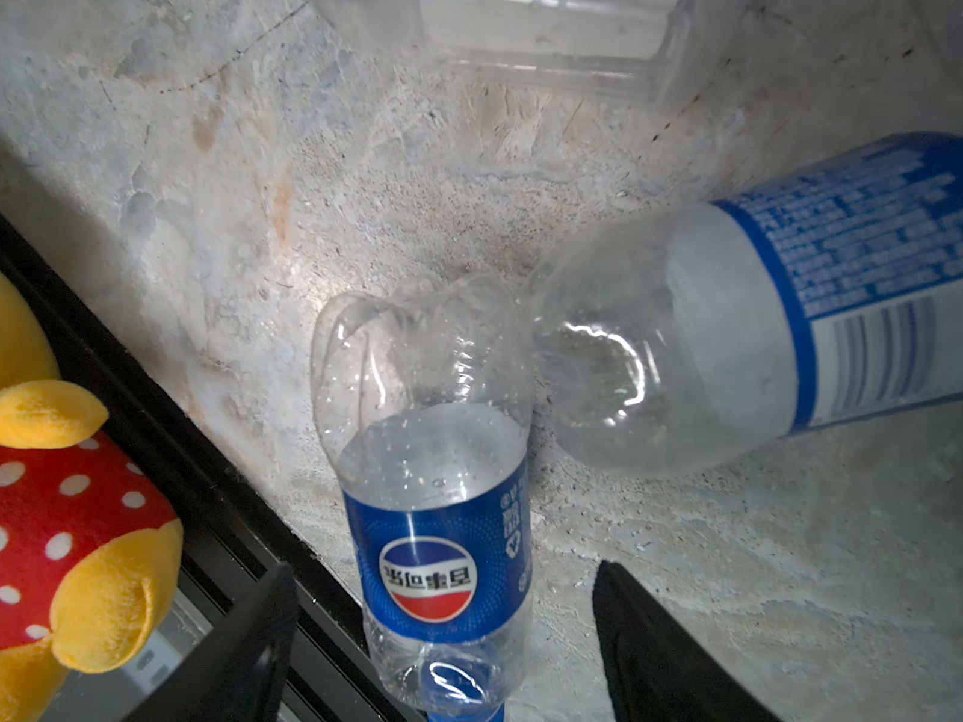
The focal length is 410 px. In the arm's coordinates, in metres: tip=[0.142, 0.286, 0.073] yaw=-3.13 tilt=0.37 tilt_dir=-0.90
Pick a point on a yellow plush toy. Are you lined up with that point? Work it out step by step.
Yellow plush toy: pixel (6, 500)
Where the gripper would land: (446, 562)
Error right in the picture ~ -0.156 m
Error up in the picture ~ -0.004 m
Picture right, in the arm's axes = (cos(yaw), sin(yaw)) = (cos(-3.13), sin(-3.13)) = (-1.000, -0.012)
Picture up, in the arm's axes = (-sin(yaw), cos(yaw)) = (0.012, -1.000)
Move = error right * picture right + error up * picture up = -0.156 * (-1.000, -0.012) + (-0.004) * (0.012, -1.000) = (0.156, 0.006) m
Target = tip + move = (0.142, 0.286) + (0.156, 0.006) = (0.298, 0.292) m
Distance to move = sqrt(0.156**2 + 0.006**2) = 0.156 m
Lined up (within 0.02 m)? 0.156 >= 0.02, so no
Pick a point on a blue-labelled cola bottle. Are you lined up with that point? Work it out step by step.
Blue-labelled cola bottle: pixel (436, 500)
Where the gripper would land: (446, 562)
Error right in the picture ~ -0.002 m
Error up in the picture ~ 0.017 m
Picture right, in the arm's axes = (cos(yaw), sin(yaw)) = (cos(-3.13), sin(-3.13)) = (-1.000, -0.012)
Picture up, in the arm's axes = (-sin(yaw), cos(yaw)) = (0.012, -1.000)
Move = error right * picture right + error up * picture up = -0.002 * (-1.000, -0.012) + 0.017 * (0.012, -1.000) = (0.002, -0.017) m
Target = tip + move = (0.142, 0.286) + (0.002, -0.017) = (0.144, 0.269) m
Distance to move = sqrt(0.002**2 + (-0.017)**2) = 0.017 m
Lined up (within 0.02 m)? 0.017 < 0.02, so yes
